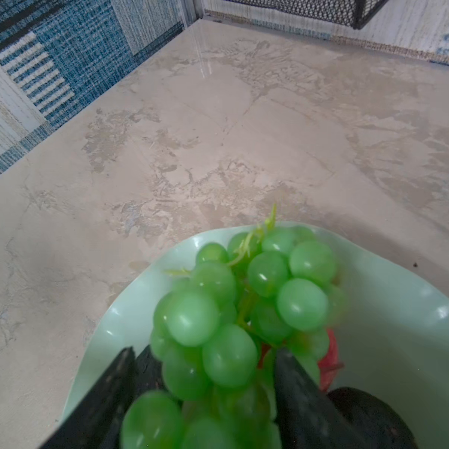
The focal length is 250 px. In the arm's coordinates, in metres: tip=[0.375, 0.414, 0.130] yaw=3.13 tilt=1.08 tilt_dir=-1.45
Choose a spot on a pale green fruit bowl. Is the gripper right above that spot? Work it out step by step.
Pale green fruit bowl: pixel (419, 356)
Where the gripper would land: (237, 385)
Gap right in the picture ≈ 0.103 m
Gap up in the picture ≈ 0.007 m
Picture right, in the arm's axes = (cos(yaw), sin(yaw)) = (cos(3.13), sin(3.13)) = (-1.000, 0.012)
Picture up, in the arm's axes = (-sin(yaw), cos(yaw)) = (-0.012, -1.000)
Move = gap right × picture right + gap up × picture up = 0.103 × (-1.000, 0.012) + 0.007 × (-0.012, -1.000) = (-0.103, -0.006) m
Target = tip + move = (0.375, 0.414) + (-0.103, -0.006) = (0.272, 0.408) m
Distance to move = √((-0.103)² + (-0.006)²) = 0.103 m
Lined up (within 0.02 m)? 0.103 ≥ 0.02, so no
